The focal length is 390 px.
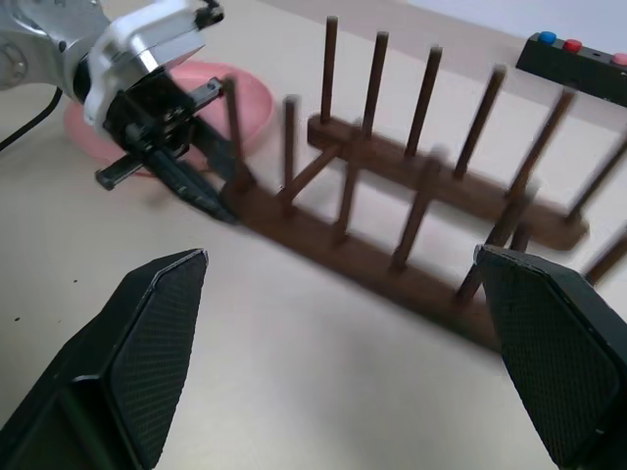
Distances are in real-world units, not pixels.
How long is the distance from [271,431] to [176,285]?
0.536 ft

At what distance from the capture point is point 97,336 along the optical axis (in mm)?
61

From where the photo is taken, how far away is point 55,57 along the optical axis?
0.244 metres

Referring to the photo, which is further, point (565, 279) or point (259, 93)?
point (259, 93)

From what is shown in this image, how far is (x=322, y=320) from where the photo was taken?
0.847 ft

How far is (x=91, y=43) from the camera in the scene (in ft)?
0.817

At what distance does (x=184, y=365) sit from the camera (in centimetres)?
8.7

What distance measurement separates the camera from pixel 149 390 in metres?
0.068

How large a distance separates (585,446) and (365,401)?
0.565 feet

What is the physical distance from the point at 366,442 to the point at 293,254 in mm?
138

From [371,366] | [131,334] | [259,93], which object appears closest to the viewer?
[131,334]

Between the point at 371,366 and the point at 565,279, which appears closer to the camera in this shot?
the point at 565,279

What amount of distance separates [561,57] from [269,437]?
1.888ft

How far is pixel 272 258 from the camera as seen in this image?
0.957ft

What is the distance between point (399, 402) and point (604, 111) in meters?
0.453

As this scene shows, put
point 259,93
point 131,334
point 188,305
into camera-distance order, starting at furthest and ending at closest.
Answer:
1. point 259,93
2. point 188,305
3. point 131,334

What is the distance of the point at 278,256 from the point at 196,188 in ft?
0.256

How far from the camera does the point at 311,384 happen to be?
0.754 feet

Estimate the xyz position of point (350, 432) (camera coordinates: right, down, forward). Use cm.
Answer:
(2.3, 10.9, 21.2)

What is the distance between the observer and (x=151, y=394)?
0.225 feet

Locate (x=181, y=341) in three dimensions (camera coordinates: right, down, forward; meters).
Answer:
(-0.028, 0.023, 0.084)

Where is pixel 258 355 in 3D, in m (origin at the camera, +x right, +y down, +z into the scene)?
(-0.031, 0.075, 0.241)
